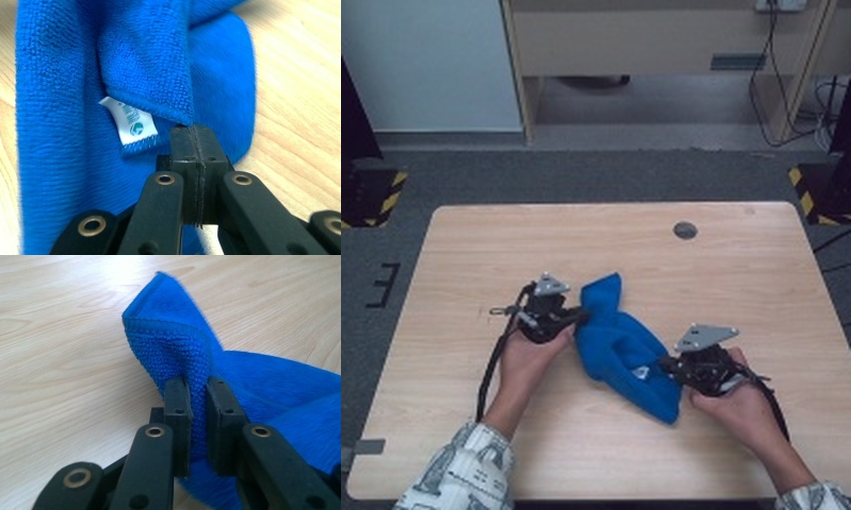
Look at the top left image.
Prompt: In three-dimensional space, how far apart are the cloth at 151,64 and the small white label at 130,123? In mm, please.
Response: Straight line: 34 mm.

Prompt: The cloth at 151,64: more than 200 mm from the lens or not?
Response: No

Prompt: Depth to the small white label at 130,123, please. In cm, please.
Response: Depth: 12.7 cm.

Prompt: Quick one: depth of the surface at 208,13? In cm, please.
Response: Depth: 17.7 cm.

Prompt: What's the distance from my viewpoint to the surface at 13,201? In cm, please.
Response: That's 12.5 cm.

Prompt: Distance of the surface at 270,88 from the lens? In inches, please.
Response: I'd estimate 6.4 in.

